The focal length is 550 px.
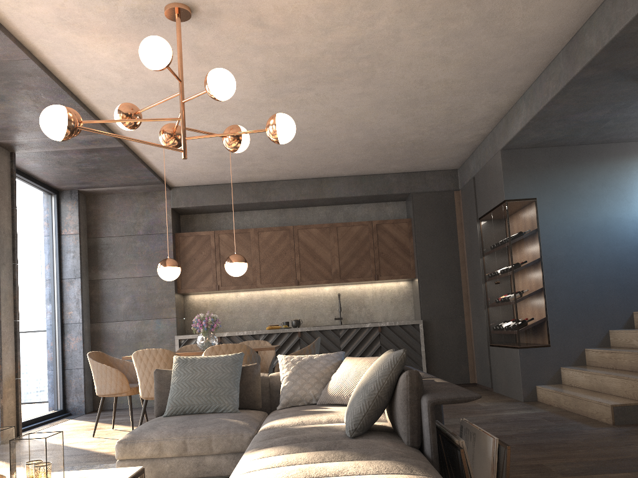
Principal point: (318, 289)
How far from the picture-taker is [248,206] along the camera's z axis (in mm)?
7955

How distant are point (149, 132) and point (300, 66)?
2006 millimetres

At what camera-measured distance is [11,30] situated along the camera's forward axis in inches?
147

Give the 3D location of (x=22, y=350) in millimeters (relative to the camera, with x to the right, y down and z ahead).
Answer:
(-3423, 701, 6344)

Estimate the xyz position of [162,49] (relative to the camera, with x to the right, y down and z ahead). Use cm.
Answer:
(-89, -137, 313)

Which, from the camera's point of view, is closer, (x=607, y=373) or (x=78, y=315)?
(x=607, y=373)

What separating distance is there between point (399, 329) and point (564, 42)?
13.6 feet

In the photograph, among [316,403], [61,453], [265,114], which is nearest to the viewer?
[61,453]

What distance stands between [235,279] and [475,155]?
11.9ft

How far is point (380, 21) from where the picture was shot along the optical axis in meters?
3.90

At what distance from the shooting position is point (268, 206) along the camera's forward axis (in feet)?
26.5

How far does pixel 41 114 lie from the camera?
292cm

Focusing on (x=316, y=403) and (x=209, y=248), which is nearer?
(x=316, y=403)

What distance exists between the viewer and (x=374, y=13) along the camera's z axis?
380cm

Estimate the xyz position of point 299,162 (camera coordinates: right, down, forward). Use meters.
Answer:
(-0.25, -1.62, 7.04)

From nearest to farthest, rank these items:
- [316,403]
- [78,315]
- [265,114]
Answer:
[316,403], [265,114], [78,315]

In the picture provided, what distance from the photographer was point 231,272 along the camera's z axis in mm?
5660

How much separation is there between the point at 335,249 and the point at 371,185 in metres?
1.04

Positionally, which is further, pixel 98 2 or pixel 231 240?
pixel 231 240

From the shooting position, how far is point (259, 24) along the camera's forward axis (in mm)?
3842

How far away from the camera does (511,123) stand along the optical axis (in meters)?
5.70

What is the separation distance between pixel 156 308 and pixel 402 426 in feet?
18.9

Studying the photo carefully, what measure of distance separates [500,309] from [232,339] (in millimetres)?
3517
